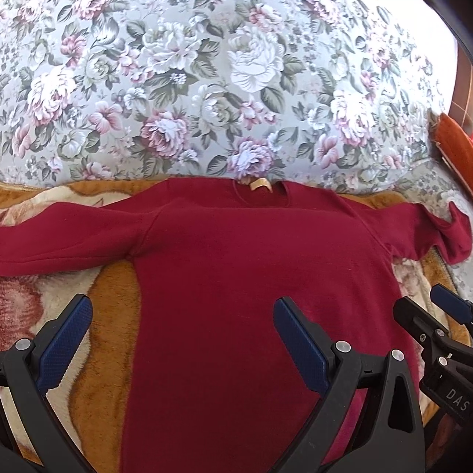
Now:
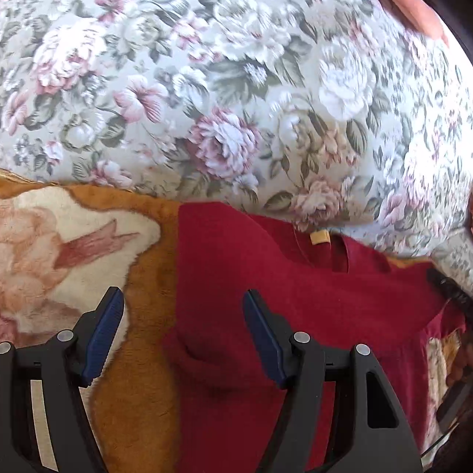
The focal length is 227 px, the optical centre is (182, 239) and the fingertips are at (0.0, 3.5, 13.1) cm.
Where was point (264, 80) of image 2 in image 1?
[185, 81]
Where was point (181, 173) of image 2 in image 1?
[142, 160]
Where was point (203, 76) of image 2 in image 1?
[143, 91]
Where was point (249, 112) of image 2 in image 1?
[177, 107]
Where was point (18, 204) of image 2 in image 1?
[35, 201]
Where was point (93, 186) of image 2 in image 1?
[85, 181]
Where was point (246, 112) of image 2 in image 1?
[175, 107]
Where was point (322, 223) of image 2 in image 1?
[261, 173]
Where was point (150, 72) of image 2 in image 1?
[108, 97]
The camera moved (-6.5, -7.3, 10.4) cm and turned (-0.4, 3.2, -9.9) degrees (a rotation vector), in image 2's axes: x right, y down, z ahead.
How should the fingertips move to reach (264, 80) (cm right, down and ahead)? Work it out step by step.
Same point in image 1: (185, 81)
Lens distortion: too large to triangulate
Depth ≈ 20.9 cm
Right of the camera ≈ 9.8 cm
Down from the camera ≈ -18.9 cm
Offset = (right, down, depth) - fingertips = (9.8, -18.9, 20.9) - (0.0, 3.5, 13.1) = (9.8, -22.4, 7.8) cm
Between the fingers? no
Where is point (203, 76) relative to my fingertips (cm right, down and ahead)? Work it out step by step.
Same point in image 1: (143, 91)
Lens distortion: too large to triangulate
Depth ≈ 21.3 cm
Right of the camera ≈ 2.5 cm
Down from the camera ≈ -18.9 cm
Offset = (right, down, depth) - fingertips = (2.5, -18.9, 21.3) - (0.0, 3.5, 13.1) = (2.5, -22.4, 8.2) cm
Between the fingers? no
